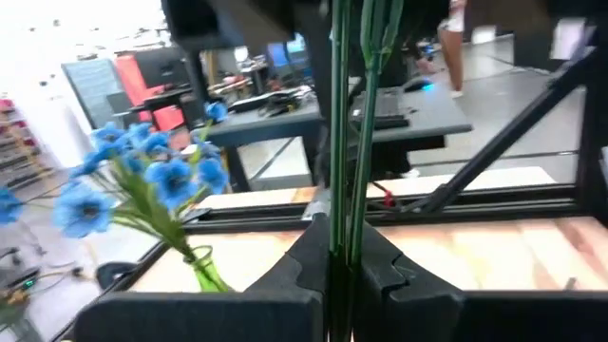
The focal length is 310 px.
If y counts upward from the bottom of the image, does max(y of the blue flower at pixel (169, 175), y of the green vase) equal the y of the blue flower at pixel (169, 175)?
yes
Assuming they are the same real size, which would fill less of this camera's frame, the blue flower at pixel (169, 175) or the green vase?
the green vase
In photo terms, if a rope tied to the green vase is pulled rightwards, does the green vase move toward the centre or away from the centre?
toward the centre
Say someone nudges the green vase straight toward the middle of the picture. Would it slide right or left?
right
